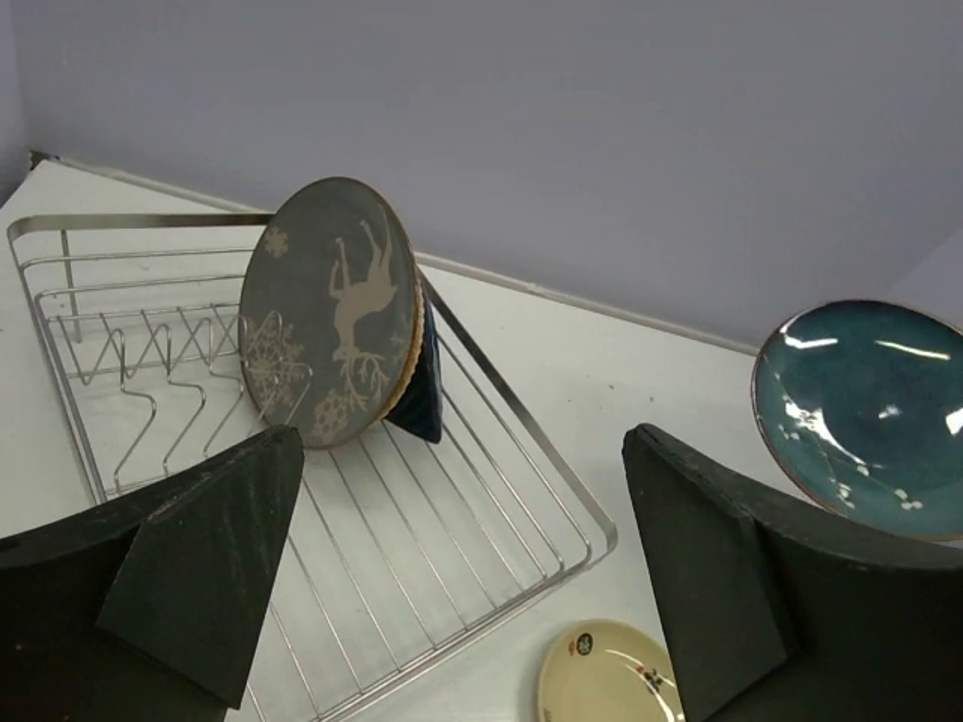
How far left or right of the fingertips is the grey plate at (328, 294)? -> 118 mm to the left
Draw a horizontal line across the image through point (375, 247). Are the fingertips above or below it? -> Below
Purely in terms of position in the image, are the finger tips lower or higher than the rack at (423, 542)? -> Higher
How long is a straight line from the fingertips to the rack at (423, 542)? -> About 362 mm
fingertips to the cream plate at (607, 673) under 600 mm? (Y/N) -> Y
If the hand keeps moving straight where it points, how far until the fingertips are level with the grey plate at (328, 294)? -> About 259 mm
